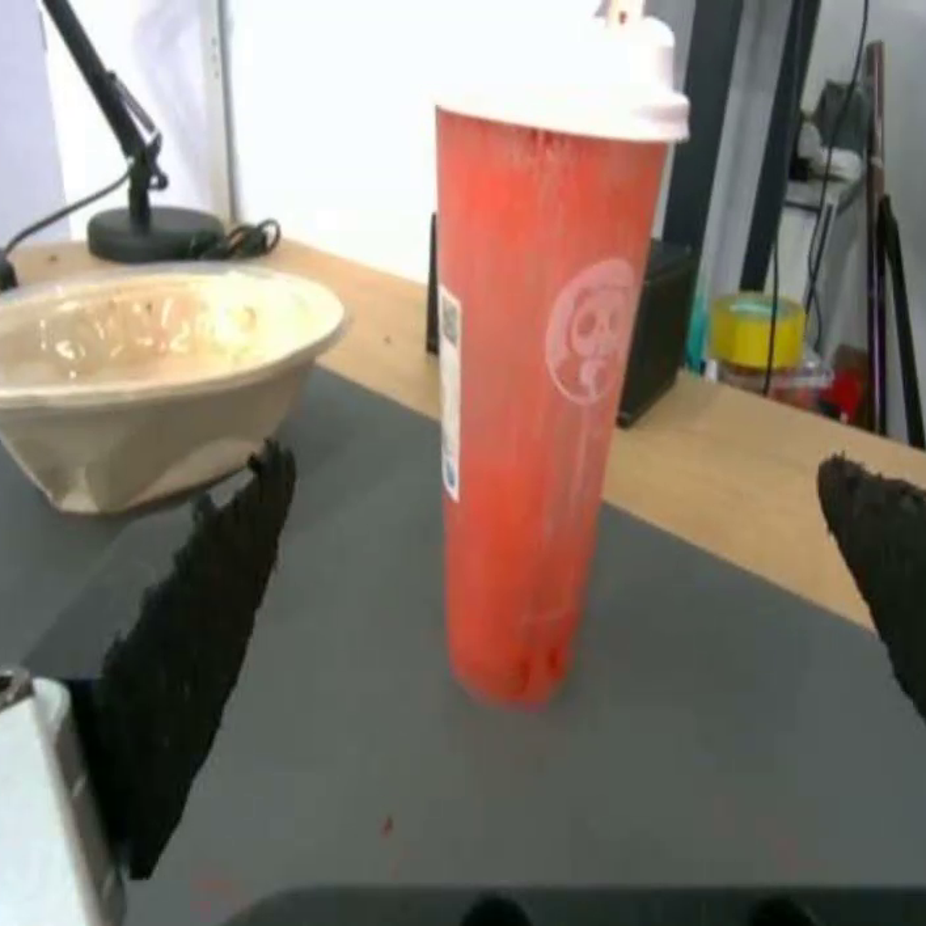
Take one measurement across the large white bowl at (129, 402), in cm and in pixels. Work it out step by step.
Real size ≈ 12.8 cm
Edge pixels: (103, 273), (149, 499)
Apparent size = √((149 − 103)² + (499 − 273)²) = 231 px
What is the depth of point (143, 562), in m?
0.09
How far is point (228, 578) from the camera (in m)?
0.10
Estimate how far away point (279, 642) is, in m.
0.29
